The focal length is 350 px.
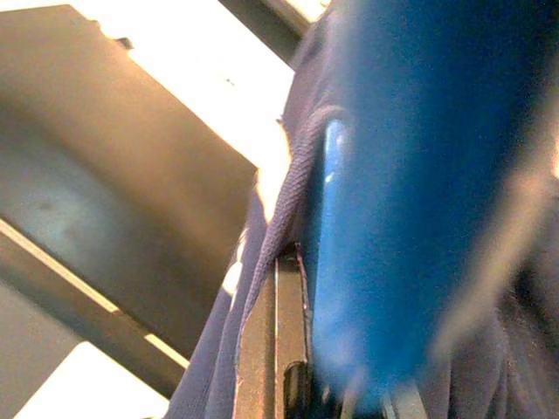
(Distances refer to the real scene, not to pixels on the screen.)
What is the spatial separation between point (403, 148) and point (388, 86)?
1.3 cm

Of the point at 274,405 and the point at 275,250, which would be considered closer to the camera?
the point at 274,405

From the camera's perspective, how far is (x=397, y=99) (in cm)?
7.2

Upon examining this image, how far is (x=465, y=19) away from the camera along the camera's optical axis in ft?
0.227

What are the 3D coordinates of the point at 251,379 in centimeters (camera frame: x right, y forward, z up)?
(-0.5, 6.3, -3.1)

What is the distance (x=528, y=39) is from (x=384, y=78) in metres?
0.029

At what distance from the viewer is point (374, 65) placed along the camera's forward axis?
0.242 ft

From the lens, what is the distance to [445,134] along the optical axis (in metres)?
0.072

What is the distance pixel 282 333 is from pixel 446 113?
5.4 cm

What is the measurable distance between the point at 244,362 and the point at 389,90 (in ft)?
0.201

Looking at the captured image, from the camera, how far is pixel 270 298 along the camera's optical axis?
7.6cm

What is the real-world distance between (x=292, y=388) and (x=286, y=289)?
2.0 centimetres

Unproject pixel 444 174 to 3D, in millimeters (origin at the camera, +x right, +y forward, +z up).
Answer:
(34, 73, 6)

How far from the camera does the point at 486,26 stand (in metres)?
0.069

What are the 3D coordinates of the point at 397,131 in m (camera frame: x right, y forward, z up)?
(0.024, 0.072, 0.015)

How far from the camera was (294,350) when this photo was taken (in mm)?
65

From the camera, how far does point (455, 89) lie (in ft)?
0.235

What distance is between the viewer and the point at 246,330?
0.071 m
